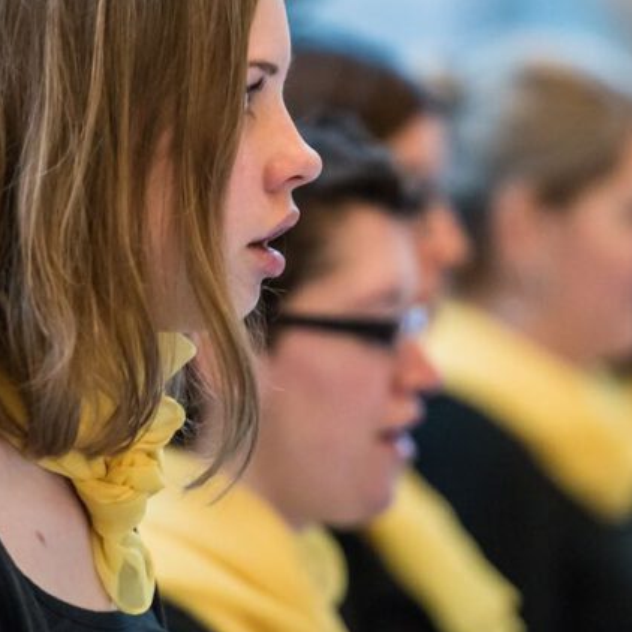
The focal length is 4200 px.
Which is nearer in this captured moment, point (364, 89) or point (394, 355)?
point (394, 355)

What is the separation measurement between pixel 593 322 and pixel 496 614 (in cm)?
160

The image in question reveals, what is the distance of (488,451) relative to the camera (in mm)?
5469

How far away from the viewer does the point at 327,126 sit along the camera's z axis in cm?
439

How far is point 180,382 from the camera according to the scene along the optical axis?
3.27 meters

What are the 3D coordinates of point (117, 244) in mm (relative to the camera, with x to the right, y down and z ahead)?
(-132, -47, 2795)

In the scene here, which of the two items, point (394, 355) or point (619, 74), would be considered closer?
point (394, 355)

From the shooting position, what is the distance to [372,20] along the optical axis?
12.7 metres

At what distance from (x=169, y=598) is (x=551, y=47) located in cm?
299

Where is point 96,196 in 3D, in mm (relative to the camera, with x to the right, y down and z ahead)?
(-146, -79, 2791)

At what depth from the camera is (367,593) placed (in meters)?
4.60

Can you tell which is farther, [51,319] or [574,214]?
[574,214]

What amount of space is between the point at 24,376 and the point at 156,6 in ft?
0.86

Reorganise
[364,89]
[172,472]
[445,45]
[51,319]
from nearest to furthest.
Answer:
[51,319]
[172,472]
[364,89]
[445,45]

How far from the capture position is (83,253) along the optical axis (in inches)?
110

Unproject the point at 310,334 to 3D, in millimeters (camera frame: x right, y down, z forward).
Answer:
(-5, 18, 4071)

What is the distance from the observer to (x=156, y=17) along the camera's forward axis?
2800mm

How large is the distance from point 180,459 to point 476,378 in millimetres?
1915

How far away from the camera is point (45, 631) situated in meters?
2.72

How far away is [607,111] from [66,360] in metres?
3.51

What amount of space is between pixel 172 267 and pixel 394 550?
180cm

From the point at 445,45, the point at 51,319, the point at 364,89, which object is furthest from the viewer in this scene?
the point at 445,45

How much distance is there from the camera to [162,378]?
2.91 metres
